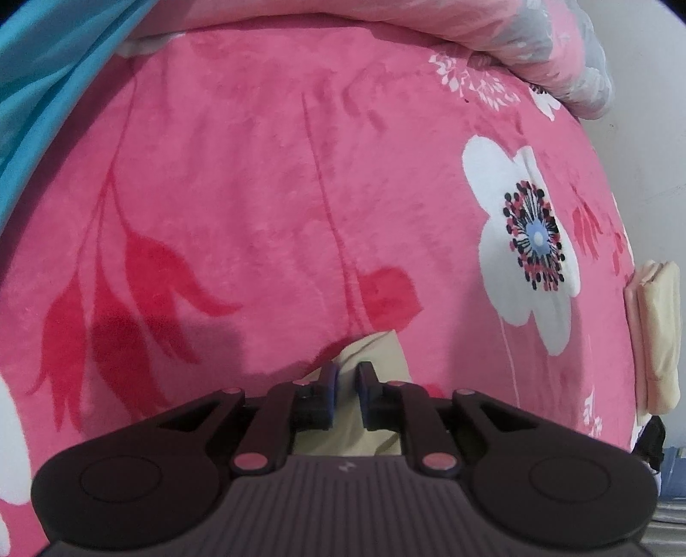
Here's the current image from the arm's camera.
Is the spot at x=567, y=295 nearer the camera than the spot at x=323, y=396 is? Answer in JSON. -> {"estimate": false}
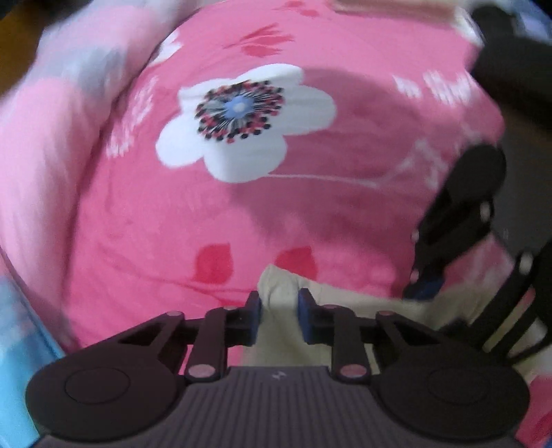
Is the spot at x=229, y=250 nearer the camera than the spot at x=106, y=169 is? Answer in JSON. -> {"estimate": true}
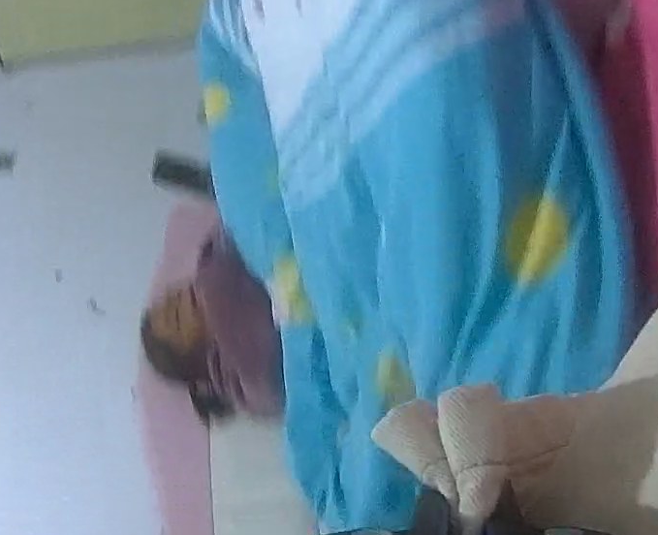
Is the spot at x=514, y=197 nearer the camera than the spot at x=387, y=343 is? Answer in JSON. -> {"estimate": true}
